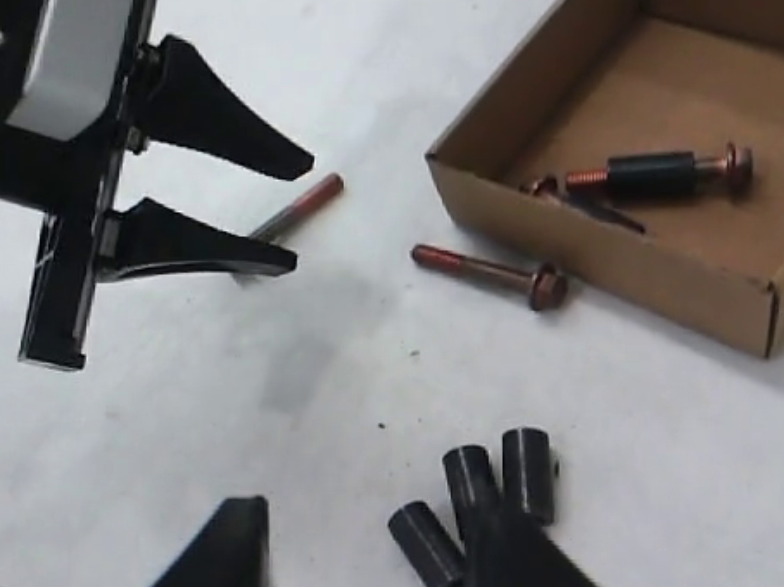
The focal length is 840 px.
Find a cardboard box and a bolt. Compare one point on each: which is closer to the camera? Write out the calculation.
Cardboard box: at (662, 54), depth ≈ 40.1 cm
Bolt: at (543, 287), depth ≈ 34.6 cm
Depths: 34.6 < 40.1
Closer to the camera: bolt
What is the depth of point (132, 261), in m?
0.28
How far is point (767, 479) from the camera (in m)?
0.29
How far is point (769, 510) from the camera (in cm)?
28.7
